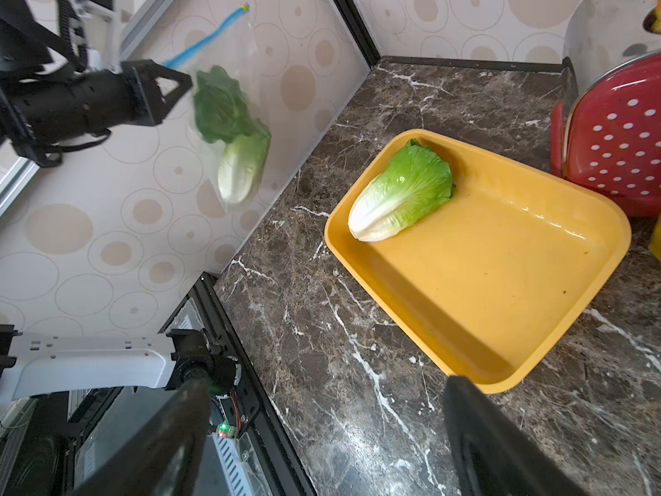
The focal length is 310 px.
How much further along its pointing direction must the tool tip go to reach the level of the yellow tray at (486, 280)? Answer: 28.0 centimetres
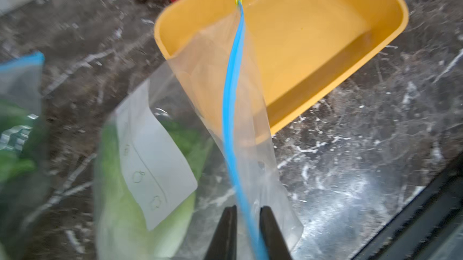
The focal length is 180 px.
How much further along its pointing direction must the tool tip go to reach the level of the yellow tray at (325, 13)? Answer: 35.0 centimetres
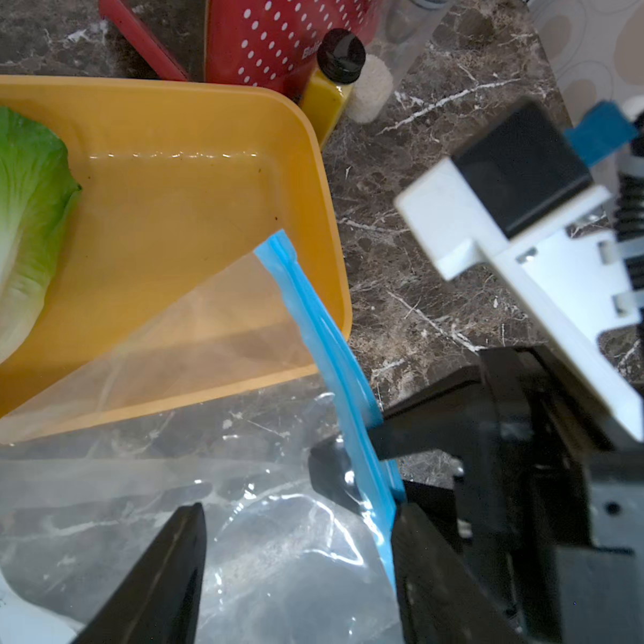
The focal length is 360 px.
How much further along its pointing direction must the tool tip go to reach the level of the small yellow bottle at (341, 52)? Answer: 32.5 centimetres
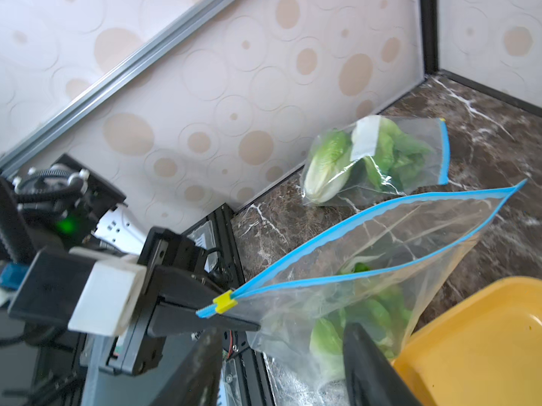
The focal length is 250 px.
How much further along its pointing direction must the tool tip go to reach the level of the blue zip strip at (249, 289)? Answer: 6.6 centimetres
